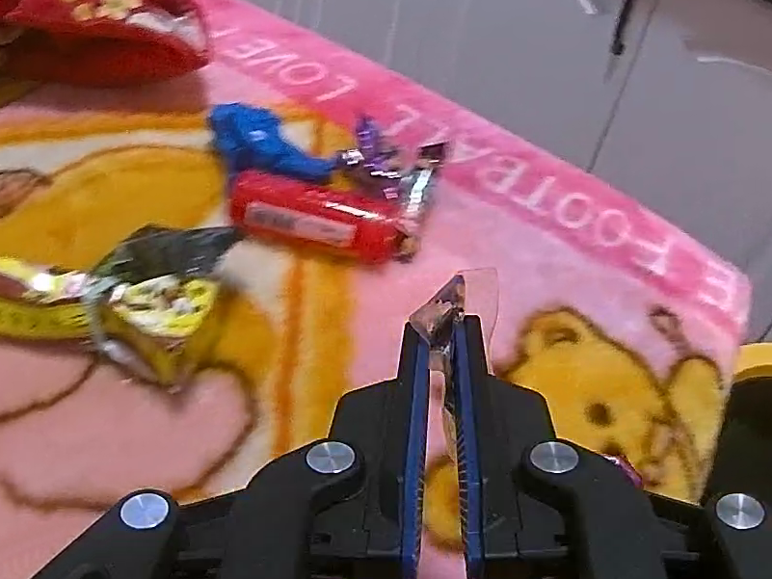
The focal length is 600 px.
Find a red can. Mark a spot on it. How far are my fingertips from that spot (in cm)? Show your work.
Where the fingertips would meet: pixel (433, 358), depth: about 13.1 cm
Red can: pixel (271, 205), depth: about 30.6 cm
Ahead = object depth - fingertip depth = 30.6 - 13.1 = 17.5 cm
Right of the fingertips: about -8.6 cm
Down from the fingertips: about -3.4 cm
Distance = sqrt(ahead^2 + right^2 + down^2) = sqrt(17.5^2 + (-8.6)^2 + (-3.4)^2) = 19.8 cm
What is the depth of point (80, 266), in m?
0.267
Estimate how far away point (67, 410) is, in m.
0.204
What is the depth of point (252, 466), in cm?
21.1
